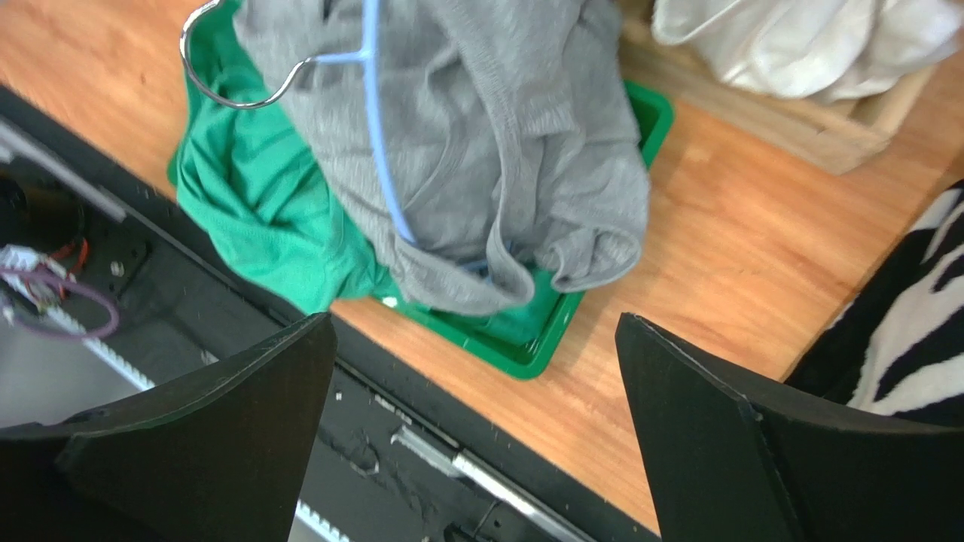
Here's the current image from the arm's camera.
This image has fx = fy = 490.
From the green plastic tray at (520,362), is the gripper toward the left or right edge of the image?

Left.

Name the horizontal side of the gripper, as seen in the picture, where the grey cloth at (510,123) is.

Right.

Relative to the photo, should the grey cloth at (510,123) be pushed down or up so it arrives at the green plastic tray at (520,362)?

Down.

